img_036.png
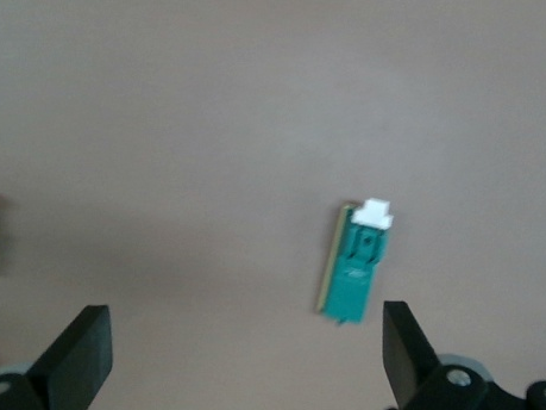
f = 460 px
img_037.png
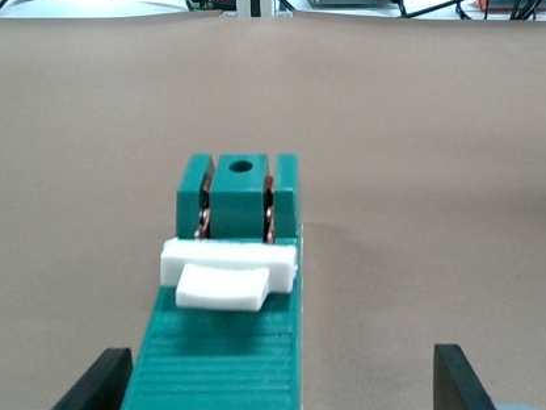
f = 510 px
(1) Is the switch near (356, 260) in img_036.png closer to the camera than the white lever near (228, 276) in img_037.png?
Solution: No
